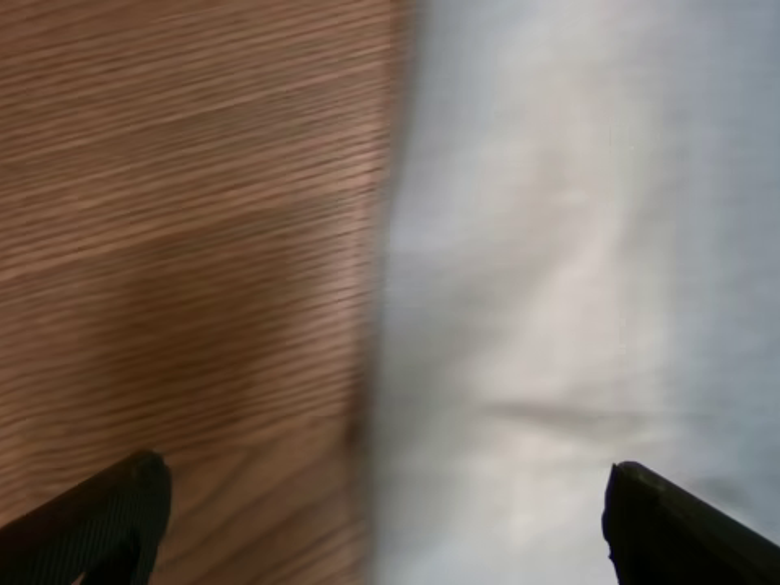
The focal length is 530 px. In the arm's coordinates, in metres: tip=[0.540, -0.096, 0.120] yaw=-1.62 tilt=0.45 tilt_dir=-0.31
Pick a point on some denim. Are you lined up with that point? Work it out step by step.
Denim: pixel (641, 309)
Spot straight below the gripper: (352, 369)
Offset right in the image ≈ 0.128 m
Offset up in the image ≈ 0.025 m
Image right, in the arm's axes = (cos(yaw), sin(yaw)) = (cos(-1.62), sin(-1.62)) = (-0.049, -0.999)
Image up, in the arm's axes = (-sin(yaw), cos(yaw)) = (0.999, -0.049)
Move = offset right * image right + offset up * image up = 0.128 * (-0.049, -0.999) + 0.025 * (0.999, -0.049) = (0.019, -0.129) m
Goal = tip + move = (0.540, -0.096) + (0.019, -0.129) = (0.559, -0.225) m
Length of the move = sqrt(0.019^2 + (-0.129)^2) = 0.130 m
Lined up (within 0.02 m)? 0.130 >= 0.02, so no
